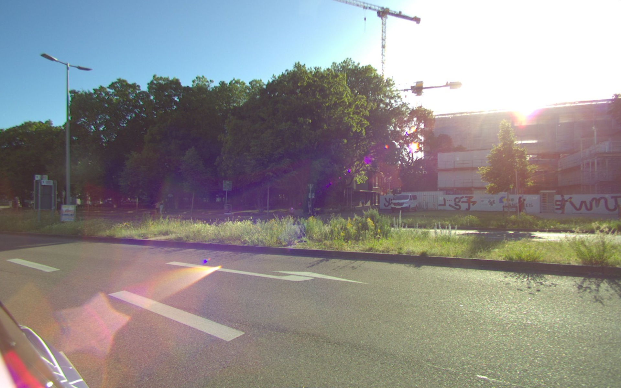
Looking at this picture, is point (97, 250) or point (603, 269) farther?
point (97, 250)

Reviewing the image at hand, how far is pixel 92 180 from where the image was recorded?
42252 mm

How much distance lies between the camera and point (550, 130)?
219 feet

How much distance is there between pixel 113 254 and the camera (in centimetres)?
930

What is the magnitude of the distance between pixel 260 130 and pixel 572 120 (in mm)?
67951

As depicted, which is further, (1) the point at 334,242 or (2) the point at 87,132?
(2) the point at 87,132

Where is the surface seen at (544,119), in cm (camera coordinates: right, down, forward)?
(4961, -1480, 6710)

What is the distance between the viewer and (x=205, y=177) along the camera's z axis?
113ft

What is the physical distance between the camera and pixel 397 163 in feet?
160

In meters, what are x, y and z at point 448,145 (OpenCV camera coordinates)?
(26.57, -8.58, 60.10)

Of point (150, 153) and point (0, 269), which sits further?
point (150, 153)

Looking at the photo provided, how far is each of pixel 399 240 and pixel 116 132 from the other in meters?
47.8

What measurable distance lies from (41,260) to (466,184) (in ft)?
167

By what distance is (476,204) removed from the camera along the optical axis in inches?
1535

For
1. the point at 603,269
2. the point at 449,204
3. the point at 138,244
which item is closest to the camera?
the point at 603,269

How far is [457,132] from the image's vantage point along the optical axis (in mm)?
73722

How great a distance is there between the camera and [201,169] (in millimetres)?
33622

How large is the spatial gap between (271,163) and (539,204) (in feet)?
99.0

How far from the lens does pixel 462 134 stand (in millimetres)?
73078

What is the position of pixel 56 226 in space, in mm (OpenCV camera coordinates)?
(-12565, 1637, 16236)

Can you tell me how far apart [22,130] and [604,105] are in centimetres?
11364

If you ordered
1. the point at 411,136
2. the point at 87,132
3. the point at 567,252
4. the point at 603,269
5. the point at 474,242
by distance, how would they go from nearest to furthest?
the point at 603,269
the point at 567,252
the point at 474,242
the point at 87,132
the point at 411,136

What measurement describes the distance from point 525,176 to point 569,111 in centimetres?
6255
